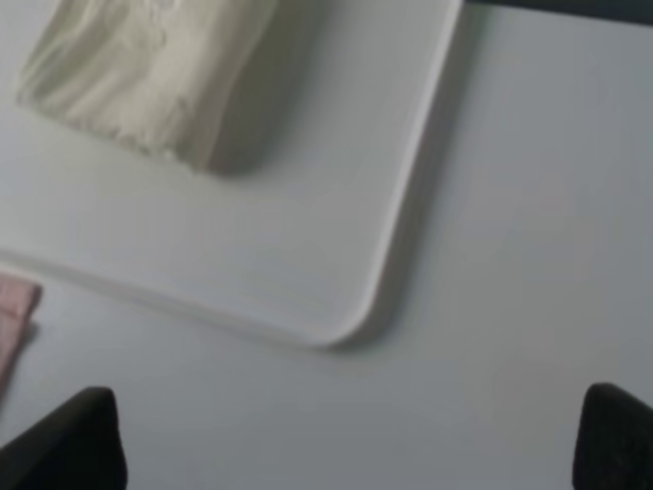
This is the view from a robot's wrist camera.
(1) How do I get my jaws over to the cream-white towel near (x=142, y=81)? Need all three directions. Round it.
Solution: Left: 0.10 m, up: 0.02 m and forward: 0.27 m
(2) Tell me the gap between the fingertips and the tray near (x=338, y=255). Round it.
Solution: 0.23 m
